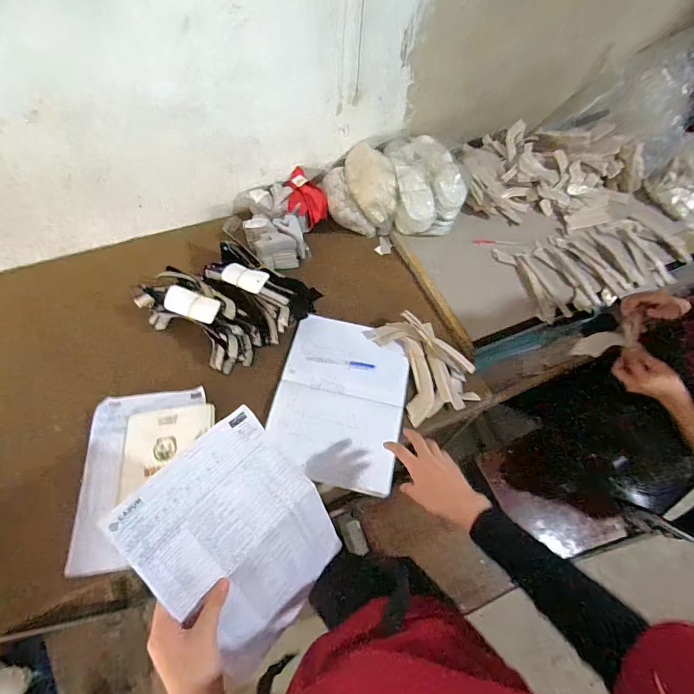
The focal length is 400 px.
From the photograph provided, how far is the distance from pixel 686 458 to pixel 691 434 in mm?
78

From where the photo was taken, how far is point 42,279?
87.2 cm

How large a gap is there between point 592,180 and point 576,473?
2.528 ft

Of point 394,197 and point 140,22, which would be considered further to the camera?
point 394,197

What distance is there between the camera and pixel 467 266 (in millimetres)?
986

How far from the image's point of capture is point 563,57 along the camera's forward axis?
3.636ft

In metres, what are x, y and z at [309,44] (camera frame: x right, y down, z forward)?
(-0.073, -0.591, 0.773)

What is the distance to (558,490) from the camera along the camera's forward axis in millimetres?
984

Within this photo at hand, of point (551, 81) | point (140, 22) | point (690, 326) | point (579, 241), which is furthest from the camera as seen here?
point (551, 81)

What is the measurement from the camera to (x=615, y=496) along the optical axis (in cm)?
95.8

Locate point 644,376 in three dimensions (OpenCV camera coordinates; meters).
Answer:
(0.613, 0.060, 0.815)

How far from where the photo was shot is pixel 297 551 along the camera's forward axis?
521 mm

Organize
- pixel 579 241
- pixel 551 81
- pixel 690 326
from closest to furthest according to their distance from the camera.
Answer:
pixel 690 326
pixel 579 241
pixel 551 81

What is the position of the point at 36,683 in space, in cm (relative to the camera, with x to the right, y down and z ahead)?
(-71.4, 77.2, 90.9)

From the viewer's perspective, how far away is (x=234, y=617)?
18.07 inches

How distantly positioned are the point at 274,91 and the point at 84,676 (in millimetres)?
1451

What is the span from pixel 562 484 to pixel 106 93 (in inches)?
50.88

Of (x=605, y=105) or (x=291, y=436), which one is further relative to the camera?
(x=605, y=105)

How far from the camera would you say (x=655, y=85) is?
1.04 meters

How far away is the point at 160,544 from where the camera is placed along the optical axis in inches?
16.73

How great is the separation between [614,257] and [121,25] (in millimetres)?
1153

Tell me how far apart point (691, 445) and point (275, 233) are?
1.03 m

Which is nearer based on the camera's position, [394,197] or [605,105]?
[394,197]
